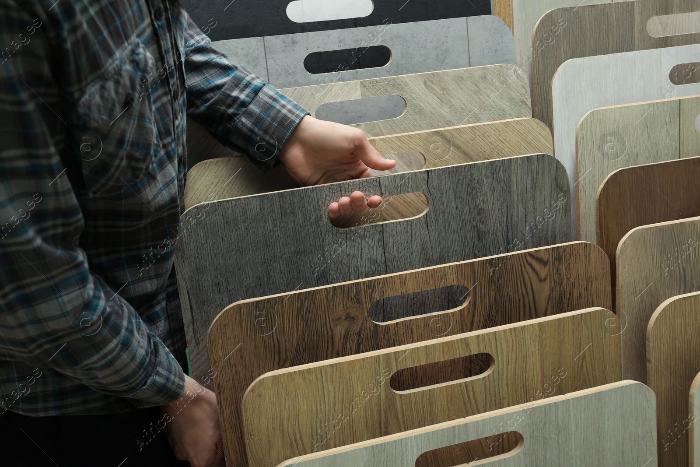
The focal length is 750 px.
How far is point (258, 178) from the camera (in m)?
0.807
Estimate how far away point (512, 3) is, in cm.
98.6
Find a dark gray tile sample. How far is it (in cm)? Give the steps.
Pixel: (343, 255)
Endpoints: (178, 274), (567, 190)
Size in pixels = √((567 - 178)² + (274 - 190)²) = 398 px
Real size ≈ 39.1 cm
Depth = focal length × real size / size in pixels = 750 × 39.1 / 398 = 73.7 cm
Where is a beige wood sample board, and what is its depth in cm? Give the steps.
Pixel: (422, 143)
Endpoints: (187, 185), (548, 132)
Size in pixels = √((548 - 187)² + (185 - 132)²) = 365 px
Real size ≈ 38.9 cm
Depth = focal length × real size / size in pixels = 750 × 38.9 / 365 = 79.9 cm
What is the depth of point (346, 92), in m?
0.872
